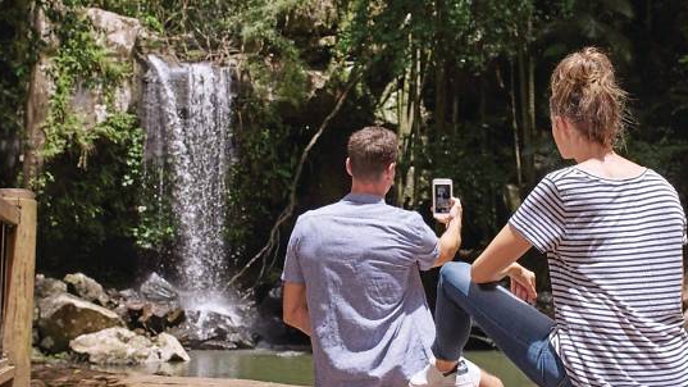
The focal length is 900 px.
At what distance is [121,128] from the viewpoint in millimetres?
15252

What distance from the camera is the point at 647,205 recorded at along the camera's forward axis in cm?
268

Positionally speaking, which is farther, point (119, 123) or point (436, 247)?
point (119, 123)

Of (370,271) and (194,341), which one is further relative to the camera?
(194,341)

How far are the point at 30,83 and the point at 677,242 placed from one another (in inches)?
471

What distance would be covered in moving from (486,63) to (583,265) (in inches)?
558

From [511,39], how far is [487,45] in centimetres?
83

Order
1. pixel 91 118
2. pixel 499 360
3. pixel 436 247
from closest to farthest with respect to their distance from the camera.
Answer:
1. pixel 436 247
2. pixel 499 360
3. pixel 91 118

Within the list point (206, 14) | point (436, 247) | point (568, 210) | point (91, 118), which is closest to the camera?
point (568, 210)

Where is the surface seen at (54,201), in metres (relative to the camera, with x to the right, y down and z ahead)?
(-4.77, 0.14, 15.00)

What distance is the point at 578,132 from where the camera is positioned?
275cm

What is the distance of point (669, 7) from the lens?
18.1 m

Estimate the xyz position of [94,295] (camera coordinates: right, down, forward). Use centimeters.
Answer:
(-358, 146, 1303)

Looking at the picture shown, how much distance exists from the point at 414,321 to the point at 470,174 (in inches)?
484

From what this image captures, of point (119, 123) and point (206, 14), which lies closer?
point (119, 123)

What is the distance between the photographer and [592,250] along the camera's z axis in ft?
8.79

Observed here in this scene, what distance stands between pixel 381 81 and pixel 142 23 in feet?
15.4

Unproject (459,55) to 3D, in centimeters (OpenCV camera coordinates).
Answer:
(195, -233, 1506)

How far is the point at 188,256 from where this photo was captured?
16.4 meters

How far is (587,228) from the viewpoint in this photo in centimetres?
267

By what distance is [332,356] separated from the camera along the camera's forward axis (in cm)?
333

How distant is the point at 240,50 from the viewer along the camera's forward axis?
17162mm

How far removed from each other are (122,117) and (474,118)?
22.7 ft
